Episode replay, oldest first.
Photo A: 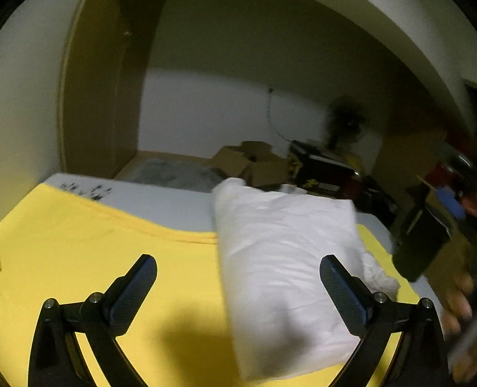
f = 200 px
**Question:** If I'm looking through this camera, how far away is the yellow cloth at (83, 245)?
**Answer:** About 0.30 m

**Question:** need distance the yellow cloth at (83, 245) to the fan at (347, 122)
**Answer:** About 1.87 m

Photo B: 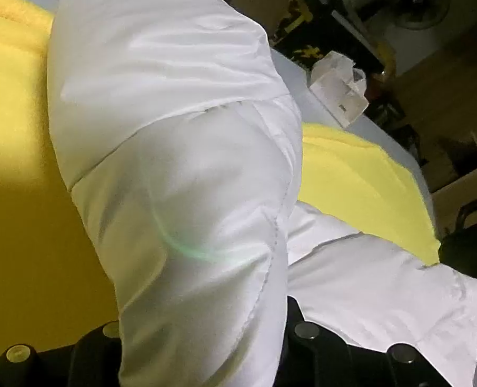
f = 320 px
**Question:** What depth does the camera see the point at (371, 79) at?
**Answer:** About 1.68 m

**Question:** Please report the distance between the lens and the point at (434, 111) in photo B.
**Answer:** About 1.93 m

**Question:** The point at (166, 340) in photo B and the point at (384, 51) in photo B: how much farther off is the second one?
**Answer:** About 1.55 m

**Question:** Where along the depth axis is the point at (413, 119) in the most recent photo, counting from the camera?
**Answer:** About 2.06 m

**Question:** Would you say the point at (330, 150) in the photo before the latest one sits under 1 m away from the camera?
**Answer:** No

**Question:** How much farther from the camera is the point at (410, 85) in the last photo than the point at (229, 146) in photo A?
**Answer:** 0.62 m

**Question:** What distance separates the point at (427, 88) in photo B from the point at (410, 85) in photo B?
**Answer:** About 0.15 m

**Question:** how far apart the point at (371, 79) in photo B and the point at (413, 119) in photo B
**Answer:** About 0.64 m

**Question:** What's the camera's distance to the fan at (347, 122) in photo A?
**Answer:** About 1.45 m

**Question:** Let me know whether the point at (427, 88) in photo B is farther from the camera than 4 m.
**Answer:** No

